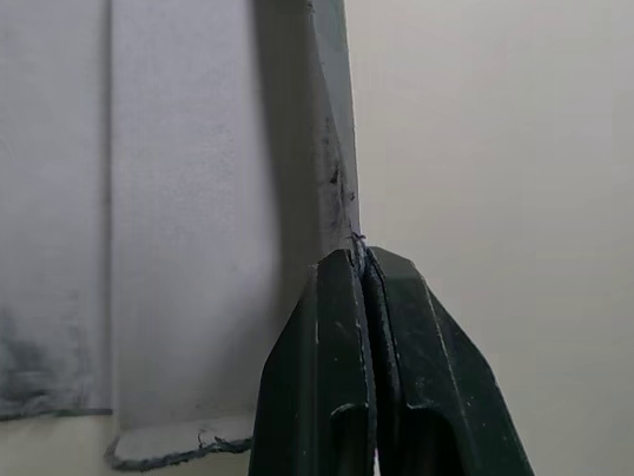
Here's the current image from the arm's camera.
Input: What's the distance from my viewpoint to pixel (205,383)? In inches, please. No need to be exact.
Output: 4in.
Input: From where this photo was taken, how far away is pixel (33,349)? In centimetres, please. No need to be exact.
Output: 10cm.
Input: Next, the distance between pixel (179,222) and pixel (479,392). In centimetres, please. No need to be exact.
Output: 7cm.
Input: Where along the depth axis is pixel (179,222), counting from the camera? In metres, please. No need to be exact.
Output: 0.11m.
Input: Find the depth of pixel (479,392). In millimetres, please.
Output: 62mm.
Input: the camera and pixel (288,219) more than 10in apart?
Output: No.
